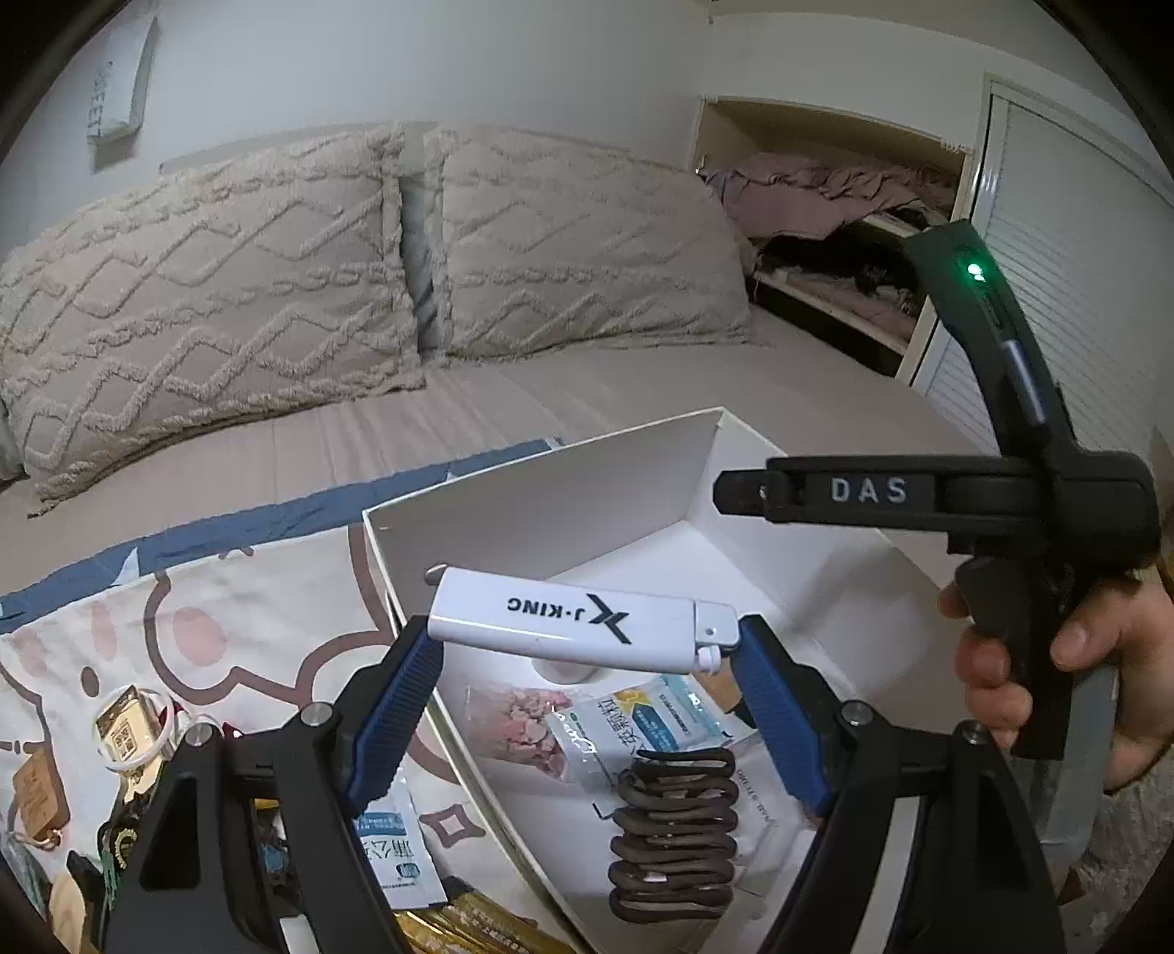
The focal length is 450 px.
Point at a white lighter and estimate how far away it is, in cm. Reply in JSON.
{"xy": [584, 621], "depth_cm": 10.2}
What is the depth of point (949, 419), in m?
0.722
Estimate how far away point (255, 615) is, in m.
0.238
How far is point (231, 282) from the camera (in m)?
0.362
